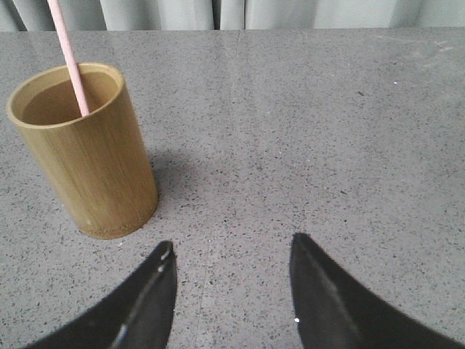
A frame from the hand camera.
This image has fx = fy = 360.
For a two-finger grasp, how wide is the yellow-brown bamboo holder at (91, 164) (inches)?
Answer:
approx. 3 in
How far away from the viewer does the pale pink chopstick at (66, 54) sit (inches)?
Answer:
approx. 11 in
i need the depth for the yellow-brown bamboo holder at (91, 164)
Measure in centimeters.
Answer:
approx. 25 cm
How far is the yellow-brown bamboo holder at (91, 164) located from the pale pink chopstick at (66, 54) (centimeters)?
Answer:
approx. 9 cm
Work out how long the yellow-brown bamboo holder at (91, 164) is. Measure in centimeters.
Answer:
approx. 15 cm
